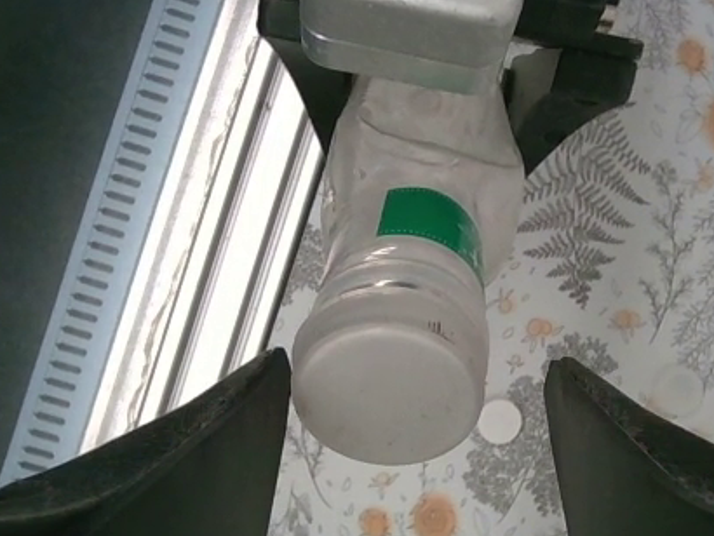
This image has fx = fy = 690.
If you stretched a string from the slotted aluminium rail located at 194,216 straight to the floral mat located at 681,129, how long would it be, in centimeters?
=> 32.6 centimeters
If I'm looking through this camera, how far away is the loose bottle cap located at 502,422, in centimeters?
=> 42.9 centimeters
The spot at pixel 307,32 closer than 5.7 centimeters to the lens?
=> Nope
